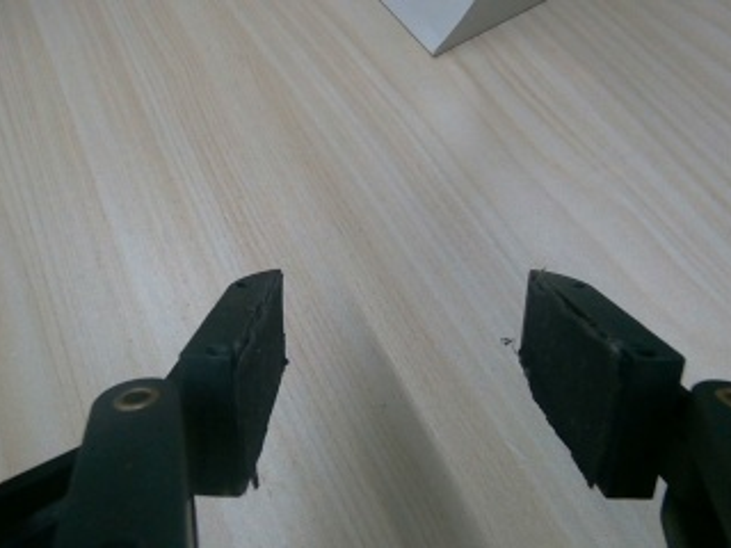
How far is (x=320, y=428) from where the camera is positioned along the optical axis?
149 millimetres

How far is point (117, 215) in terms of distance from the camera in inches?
7.14

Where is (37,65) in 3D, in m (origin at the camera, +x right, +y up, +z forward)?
(-0.144, 0.092, 0.214)

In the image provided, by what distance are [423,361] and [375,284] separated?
0.099 feet

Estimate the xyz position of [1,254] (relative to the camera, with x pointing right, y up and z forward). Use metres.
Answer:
(-0.132, 0.007, 0.178)

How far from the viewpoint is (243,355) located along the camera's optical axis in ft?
0.243

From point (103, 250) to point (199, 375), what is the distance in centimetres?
12.9

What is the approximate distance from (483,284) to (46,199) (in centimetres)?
16.4

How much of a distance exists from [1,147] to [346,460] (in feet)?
0.604

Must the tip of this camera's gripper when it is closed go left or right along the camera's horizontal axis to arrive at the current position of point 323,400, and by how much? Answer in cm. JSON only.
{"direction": "left", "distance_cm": 2.0}

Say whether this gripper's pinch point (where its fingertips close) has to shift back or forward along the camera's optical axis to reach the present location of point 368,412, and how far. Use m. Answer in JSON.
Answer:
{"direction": "forward", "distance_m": 0.037}

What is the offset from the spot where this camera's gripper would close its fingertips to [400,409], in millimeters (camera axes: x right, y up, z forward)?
(3, -34, 37)

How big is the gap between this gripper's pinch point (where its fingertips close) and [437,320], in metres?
0.050

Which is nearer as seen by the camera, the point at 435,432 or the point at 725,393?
the point at 725,393

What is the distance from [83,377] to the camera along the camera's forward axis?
0.158m

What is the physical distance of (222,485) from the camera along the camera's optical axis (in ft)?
0.240

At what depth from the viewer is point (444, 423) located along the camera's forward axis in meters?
0.147

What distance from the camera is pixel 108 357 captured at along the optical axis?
161 millimetres

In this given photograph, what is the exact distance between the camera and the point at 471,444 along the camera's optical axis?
145 mm

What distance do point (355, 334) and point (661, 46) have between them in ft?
0.556

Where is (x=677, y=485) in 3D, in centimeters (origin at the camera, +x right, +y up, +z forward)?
(4.1, -2.8, 6.5)

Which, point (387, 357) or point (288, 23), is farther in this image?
point (288, 23)

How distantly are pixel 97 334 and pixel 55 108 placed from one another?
10.5 cm

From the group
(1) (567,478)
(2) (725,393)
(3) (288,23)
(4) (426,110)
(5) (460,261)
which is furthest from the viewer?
(3) (288,23)

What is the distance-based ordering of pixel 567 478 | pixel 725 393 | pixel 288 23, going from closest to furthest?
pixel 725 393
pixel 567 478
pixel 288 23

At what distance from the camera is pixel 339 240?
17.2 cm

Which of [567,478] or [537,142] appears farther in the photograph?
[537,142]
